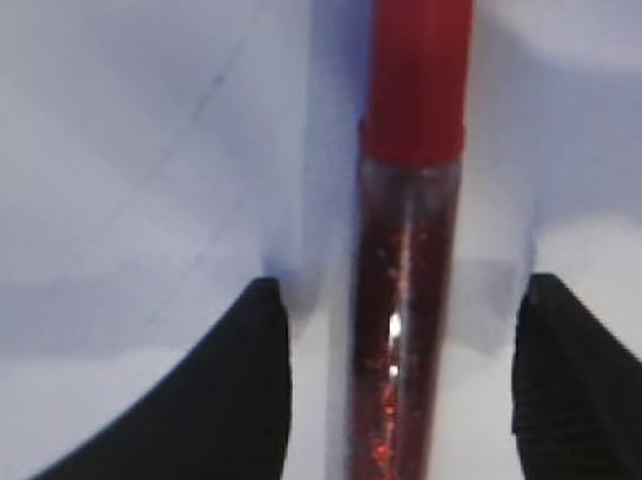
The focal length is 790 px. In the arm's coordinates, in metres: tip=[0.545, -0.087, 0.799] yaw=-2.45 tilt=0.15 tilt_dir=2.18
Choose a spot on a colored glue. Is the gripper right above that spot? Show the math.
Colored glue: pixel (411, 181)
Spot straight below the gripper: (398, 298)
Error right in the picture ≈ 0.002 m
Error up in the picture ≈ 0.026 m
Picture right, in the arm's axes = (cos(yaw), sin(yaw)) = (cos(-2.45), sin(-2.45)) = (-0.770, -0.638)
Picture up, in the arm's axes = (-sin(yaw), cos(yaw)) = (0.638, -0.770)
Move = error right × picture right + error up × picture up = 0.002 × (-0.770, -0.638) + 0.026 × (0.638, -0.770) = (0.015, -0.021) m
New position = tip + move = (0.545, -0.087) + (0.015, -0.021) = (0.560, -0.108) m
Distance to move = √(0.015² + (-0.021)²) = 0.026 m
Lined up (within 0.02 m)? 0.026 ≥ 0.02, so no
